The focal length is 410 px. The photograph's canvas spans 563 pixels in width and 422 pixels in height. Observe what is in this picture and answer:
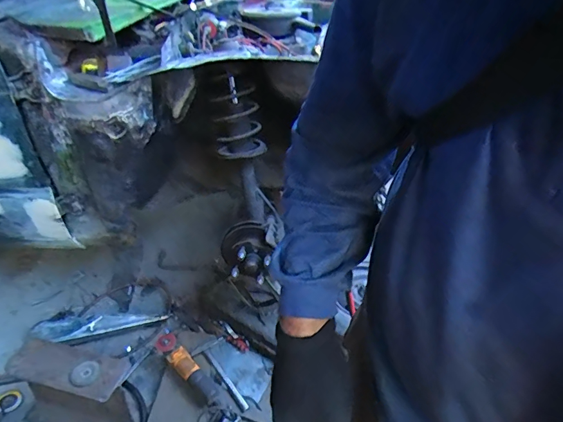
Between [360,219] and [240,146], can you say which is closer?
[360,219]

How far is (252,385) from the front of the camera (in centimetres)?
138.6

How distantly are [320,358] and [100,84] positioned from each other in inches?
38.19

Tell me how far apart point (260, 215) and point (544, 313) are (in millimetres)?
1084

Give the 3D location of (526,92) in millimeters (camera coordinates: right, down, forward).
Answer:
(127, -62, 211)

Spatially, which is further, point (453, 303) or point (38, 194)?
point (38, 194)

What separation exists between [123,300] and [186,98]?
94.3 centimetres

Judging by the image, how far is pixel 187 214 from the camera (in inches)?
85.11

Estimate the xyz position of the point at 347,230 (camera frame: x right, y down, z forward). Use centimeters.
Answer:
(6.5, 1.9, 40.4)

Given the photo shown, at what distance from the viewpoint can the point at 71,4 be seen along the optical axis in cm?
116.1

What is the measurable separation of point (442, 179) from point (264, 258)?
962mm

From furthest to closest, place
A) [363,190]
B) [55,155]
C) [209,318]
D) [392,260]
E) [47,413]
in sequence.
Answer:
1. [209,318]
2. [47,413]
3. [55,155]
4. [363,190]
5. [392,260]

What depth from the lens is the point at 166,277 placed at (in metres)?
1.82

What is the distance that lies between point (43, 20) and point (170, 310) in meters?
1.06

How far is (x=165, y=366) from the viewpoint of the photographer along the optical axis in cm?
144.9

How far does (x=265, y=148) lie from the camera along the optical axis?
4.139 feet

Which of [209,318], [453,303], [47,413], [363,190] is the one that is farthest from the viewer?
[209,318]

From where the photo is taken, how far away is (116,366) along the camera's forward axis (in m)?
1.17

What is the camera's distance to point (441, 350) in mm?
310

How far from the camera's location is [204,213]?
2.19 metres

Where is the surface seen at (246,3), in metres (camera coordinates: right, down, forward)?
(-0.180, -1.073, 2.102)

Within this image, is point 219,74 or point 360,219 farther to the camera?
point 219,74

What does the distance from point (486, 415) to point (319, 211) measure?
21.2cm
